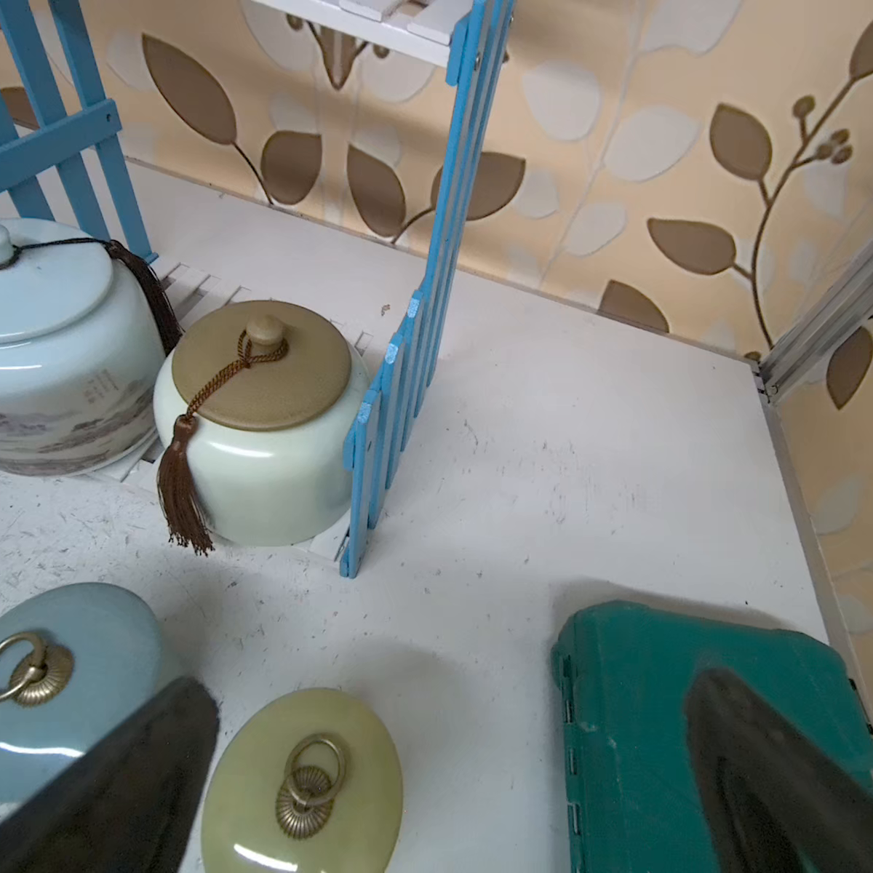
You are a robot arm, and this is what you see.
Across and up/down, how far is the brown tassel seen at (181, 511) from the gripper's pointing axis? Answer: Move 151 millimetres left and 77 millimetres down.
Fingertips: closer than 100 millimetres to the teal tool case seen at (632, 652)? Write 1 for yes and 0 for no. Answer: 0
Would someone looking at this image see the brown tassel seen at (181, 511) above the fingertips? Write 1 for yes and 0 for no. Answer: 1.
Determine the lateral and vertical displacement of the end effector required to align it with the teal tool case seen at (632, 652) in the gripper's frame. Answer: Move 114 millimetres right and 161 millimetres down.
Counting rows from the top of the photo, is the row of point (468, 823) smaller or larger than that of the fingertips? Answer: The row number is larger for point (468, 823).
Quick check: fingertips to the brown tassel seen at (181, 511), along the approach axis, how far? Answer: Around 166 millimetres to go.
